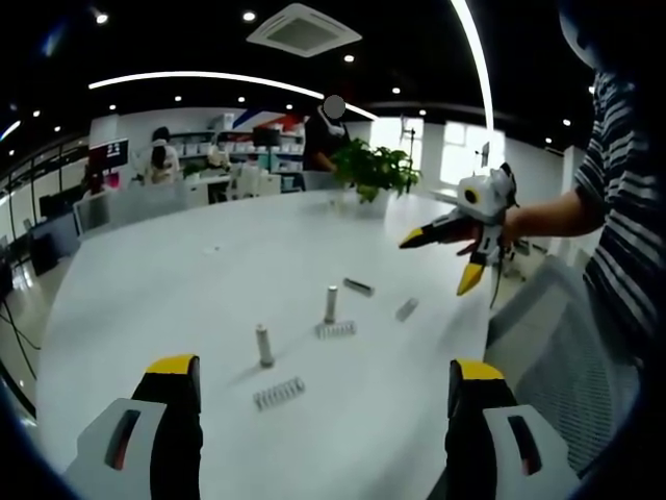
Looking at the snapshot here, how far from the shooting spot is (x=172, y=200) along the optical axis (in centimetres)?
87.0

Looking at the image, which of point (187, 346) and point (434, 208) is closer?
point (187, 346)

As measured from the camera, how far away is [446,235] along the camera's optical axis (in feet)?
1.11

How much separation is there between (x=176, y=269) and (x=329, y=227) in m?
0.48

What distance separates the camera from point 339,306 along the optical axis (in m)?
0.34

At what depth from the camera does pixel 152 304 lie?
11.11 inches

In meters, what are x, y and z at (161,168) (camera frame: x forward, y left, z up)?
(1.500, 1.572, 0.844)

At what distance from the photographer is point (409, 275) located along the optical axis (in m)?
0.45

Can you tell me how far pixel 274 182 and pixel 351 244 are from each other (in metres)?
2.87

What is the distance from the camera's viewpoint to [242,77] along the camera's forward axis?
9.808 ft

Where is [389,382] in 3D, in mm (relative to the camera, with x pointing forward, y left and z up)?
(211, -67, -138)

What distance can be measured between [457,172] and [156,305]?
5.08 meters

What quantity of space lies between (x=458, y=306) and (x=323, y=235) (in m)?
0.42

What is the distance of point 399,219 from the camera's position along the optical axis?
0.92 metres

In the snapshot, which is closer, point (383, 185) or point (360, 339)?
point (360, 339)

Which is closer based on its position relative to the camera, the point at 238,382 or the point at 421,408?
the point at 421,408

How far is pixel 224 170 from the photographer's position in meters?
3.02

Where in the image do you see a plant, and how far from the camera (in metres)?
(375,168), 0.832 metres
